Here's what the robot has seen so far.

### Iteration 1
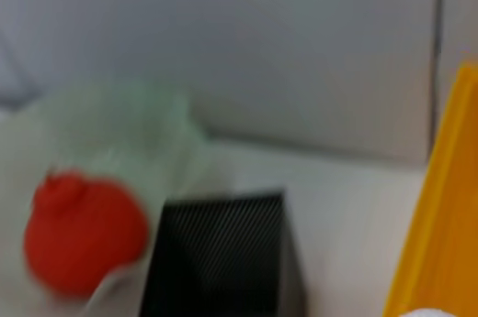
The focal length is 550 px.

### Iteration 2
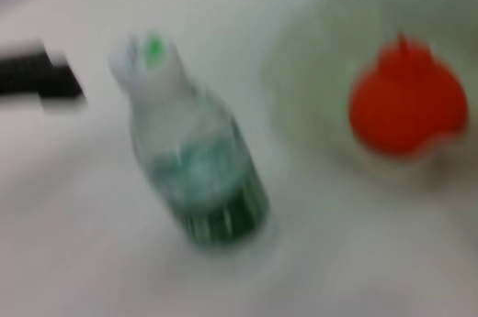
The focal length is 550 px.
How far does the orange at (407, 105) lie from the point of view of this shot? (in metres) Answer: It's roughly 0.386 metres from the lens.
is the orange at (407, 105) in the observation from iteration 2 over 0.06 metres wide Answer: Yes
